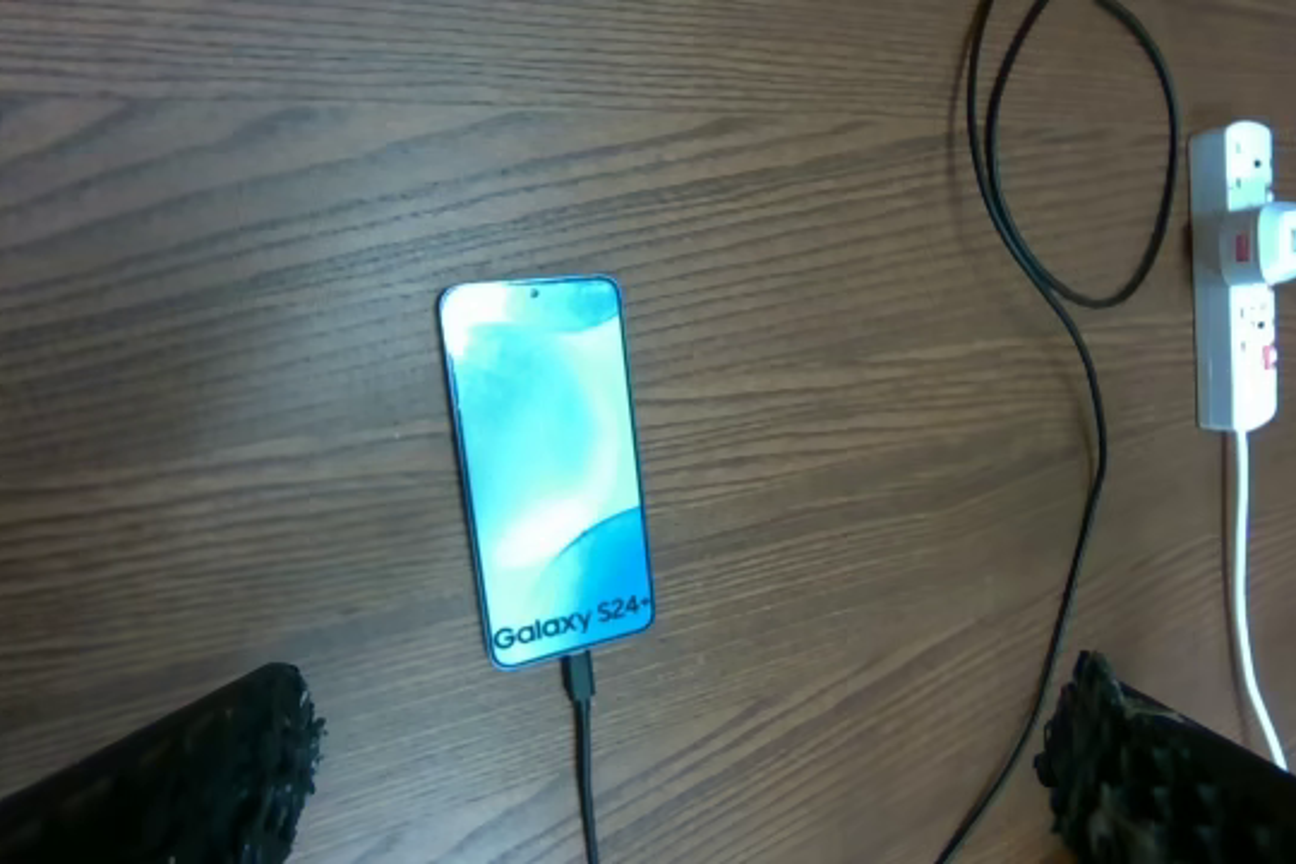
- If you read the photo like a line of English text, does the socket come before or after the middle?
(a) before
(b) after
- b
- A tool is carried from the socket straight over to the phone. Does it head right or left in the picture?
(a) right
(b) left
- b
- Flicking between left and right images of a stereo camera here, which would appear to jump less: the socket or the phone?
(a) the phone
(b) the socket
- b
